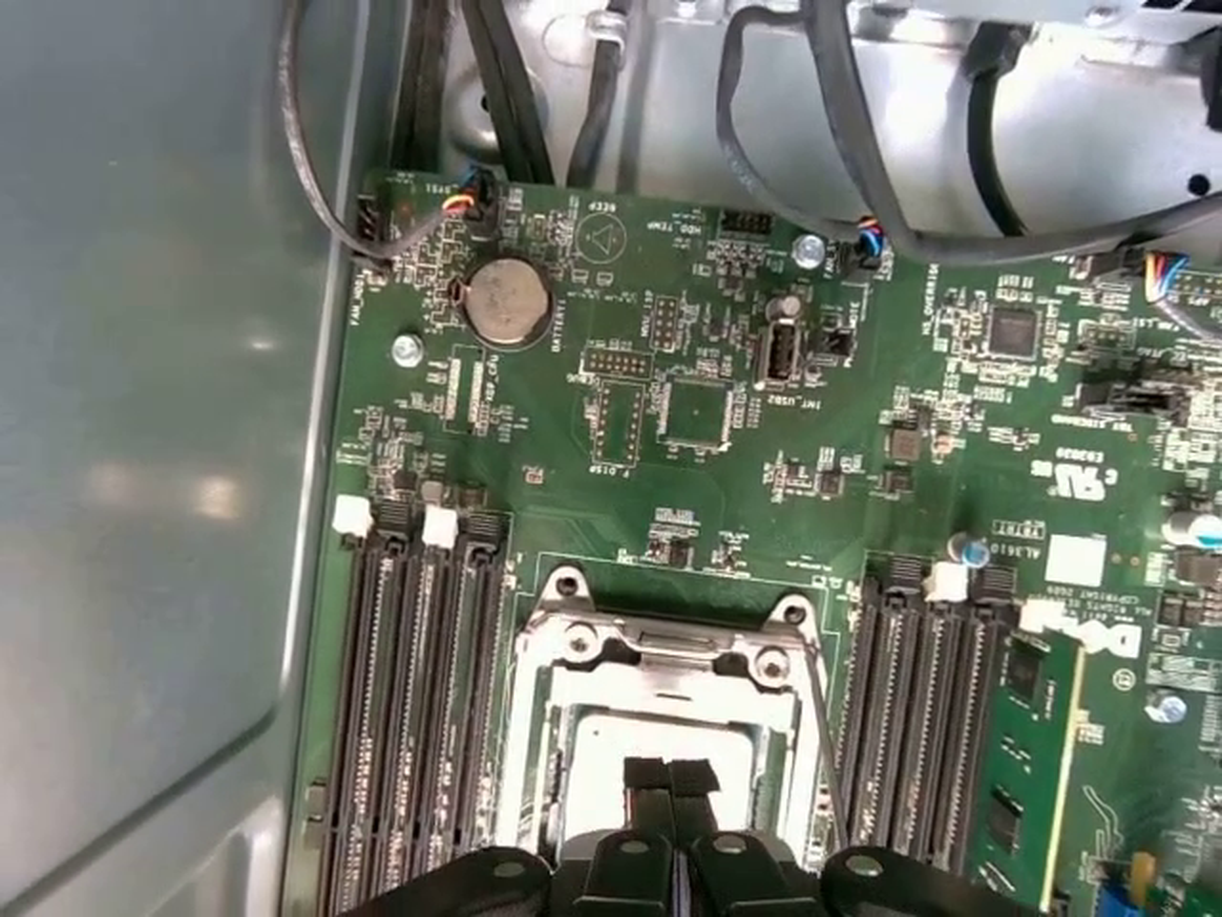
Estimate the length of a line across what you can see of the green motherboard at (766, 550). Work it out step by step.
Actual size ≈ 21.3 cm
Opposite edges: (323, 550), (1200, 550)
Apparent size = 1200 - 323 = 877 px
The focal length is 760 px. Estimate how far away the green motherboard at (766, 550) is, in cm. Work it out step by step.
Distance = focal length × actual size / apparent size = 760 × 21.3 / 877 = 18.5 cm
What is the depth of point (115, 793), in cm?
12.2
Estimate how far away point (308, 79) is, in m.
0.16
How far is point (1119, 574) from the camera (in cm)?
18.2
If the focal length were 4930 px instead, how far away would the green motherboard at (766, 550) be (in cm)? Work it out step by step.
Distance = focal length × actual size / apparent size = 4930 × 21.3 / 877 = 119.7 cm
